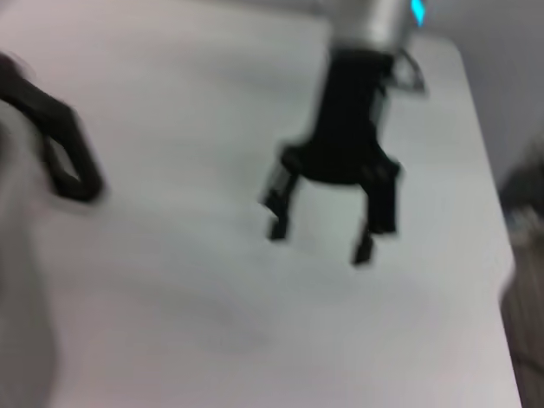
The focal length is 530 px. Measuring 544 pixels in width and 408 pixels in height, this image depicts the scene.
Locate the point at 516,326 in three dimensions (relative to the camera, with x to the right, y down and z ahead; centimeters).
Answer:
(68.0, 34.1, 148.8)

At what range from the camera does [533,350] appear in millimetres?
1443

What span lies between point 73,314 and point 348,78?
257 mm

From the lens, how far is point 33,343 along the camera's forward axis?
266mm

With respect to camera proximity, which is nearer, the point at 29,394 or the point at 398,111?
the point at 29,394

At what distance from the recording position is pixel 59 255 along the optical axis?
0.425 m

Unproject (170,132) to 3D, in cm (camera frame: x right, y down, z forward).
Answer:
(-10.7, -7.5, 55.3)

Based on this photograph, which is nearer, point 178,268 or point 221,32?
point 178,268

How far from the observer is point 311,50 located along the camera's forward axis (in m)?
0.708

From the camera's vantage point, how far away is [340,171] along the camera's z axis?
33.9 cm

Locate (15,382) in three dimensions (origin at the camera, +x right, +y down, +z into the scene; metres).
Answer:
(-0.121, 0.084, 0.250)

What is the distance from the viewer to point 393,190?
338 millimetres

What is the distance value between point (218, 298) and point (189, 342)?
0.044 metres

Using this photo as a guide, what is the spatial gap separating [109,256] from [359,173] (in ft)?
0.721

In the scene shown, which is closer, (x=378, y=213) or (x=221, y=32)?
(x=378, y=213)

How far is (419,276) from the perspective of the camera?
1.491 feet

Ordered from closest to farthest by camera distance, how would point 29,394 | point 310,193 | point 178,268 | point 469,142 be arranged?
point 29,394 → point 178,268 → point 310,193 → point 469,142

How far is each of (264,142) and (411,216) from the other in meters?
0.169

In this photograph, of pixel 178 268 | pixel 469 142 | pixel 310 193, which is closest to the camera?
pixel 178 268

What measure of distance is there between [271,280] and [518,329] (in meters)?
1.287

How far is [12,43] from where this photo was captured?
0.630 m

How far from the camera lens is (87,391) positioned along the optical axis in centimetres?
34.8

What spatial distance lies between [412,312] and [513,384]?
86 millimetres
